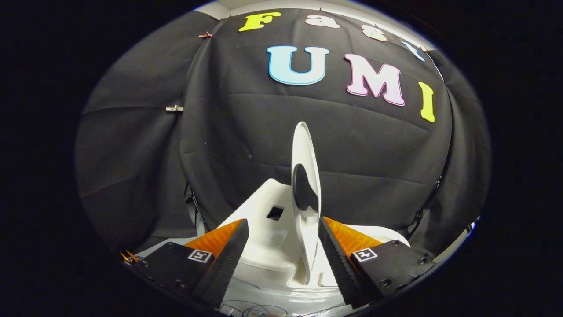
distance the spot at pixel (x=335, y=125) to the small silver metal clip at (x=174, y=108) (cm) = 89.7
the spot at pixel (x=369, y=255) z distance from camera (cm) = 6.2
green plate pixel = can't see any green plate
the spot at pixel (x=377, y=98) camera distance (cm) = 57.2
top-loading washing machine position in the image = top-loading washing machine not visible
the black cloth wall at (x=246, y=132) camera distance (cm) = 69.9
